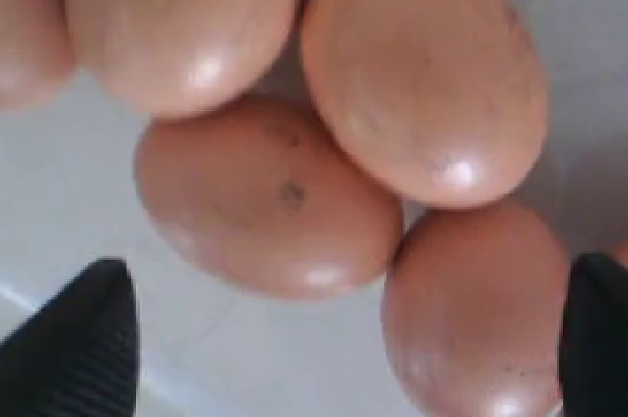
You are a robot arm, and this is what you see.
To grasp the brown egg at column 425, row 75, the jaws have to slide right.
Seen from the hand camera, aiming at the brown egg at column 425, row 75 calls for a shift up.
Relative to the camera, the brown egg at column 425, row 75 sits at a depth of 5.7 inches.
